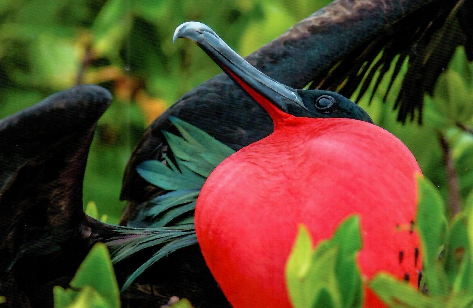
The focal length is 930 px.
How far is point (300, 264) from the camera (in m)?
0.634
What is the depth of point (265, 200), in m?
0.818
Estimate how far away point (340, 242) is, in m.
0.635
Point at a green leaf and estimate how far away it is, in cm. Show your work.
Pixel: (432, 235)
Endpoints: (426, 179), (437, 294)
Span in the image = √((437 − 426)² + (294 − 179)²) = 116 px
True span ≈ 7.8 cm
Depth = focal length × true span / span in the image = 930 × 7.8 / 116 = 62.5 cm
